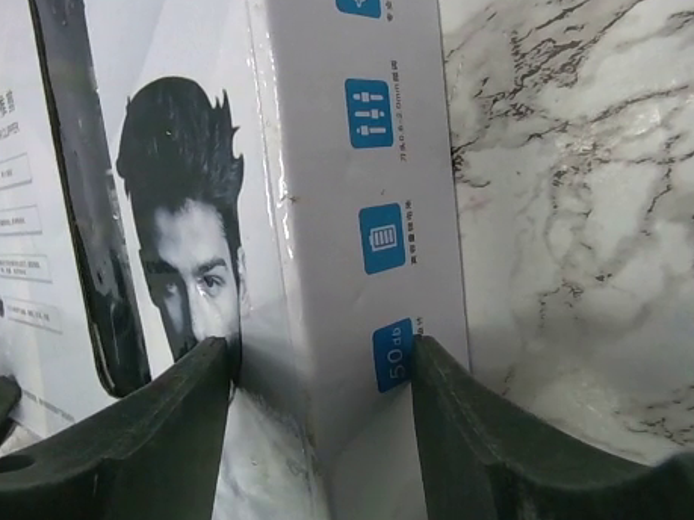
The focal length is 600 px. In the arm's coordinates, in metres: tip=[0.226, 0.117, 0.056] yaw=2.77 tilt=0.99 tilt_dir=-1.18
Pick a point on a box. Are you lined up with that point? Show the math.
Box: pixel (192, 97)
Spot straight below the gripper: (321, 349)
Gap right in the picture: about -0.022 m
Gap up in the picture: about 0.061 m
Picture right, in the arm's axes = (cos(yaw), sin(yaw)) = (cos(2.77), sin(2.77)) = (-0.932, 0.363)
Picture up, in the arm's axes = (-sin(yaw), cos(yaw)) = (-0.363, -0.932)
Move = gap right * picture right + gap up * picture up = -0.022 * (-0.932, 0.363) + 0.061 * (-0.363, -0.932) = (-0.002, -0.065) m
Target = tip + move = (0.226, 0.117) + (-0.002, -0.065) = (0.224, 0.052) m
Length of the move = sqrt((-0.002)^2 + (-0.065)^2) = 0.065 m
Lined up (within 0.02 m)? 0.065 >= 0.02, so no
